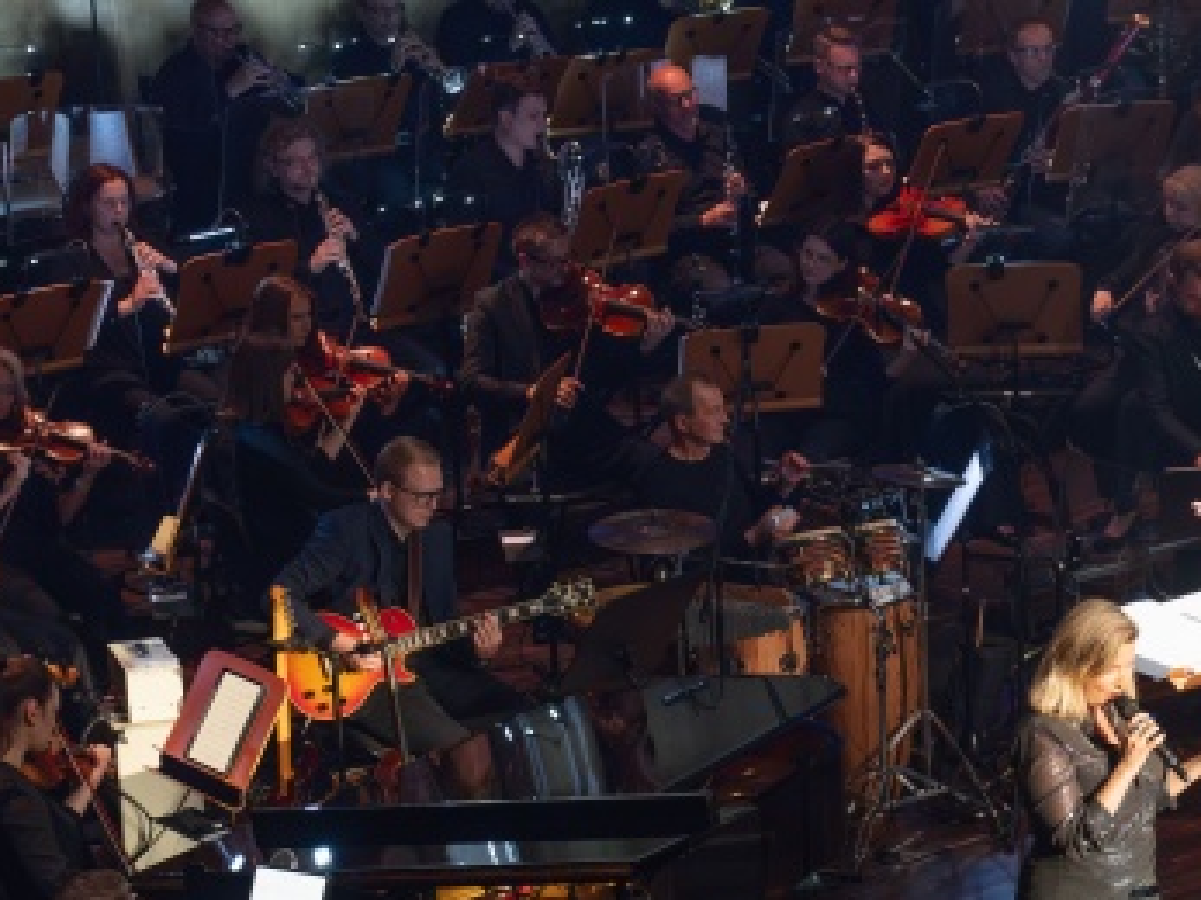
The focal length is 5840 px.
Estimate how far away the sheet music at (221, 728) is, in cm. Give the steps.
Endpoints: (245, 676), (204, 768)
True size ≈ 26.7 cm
Size in the image = √((245 − 204)² + (768 − 676)²) = 101 px
Depth = focal length × true size / size in the image = 5840 × 26.7 / 101 = 1543.8 cm
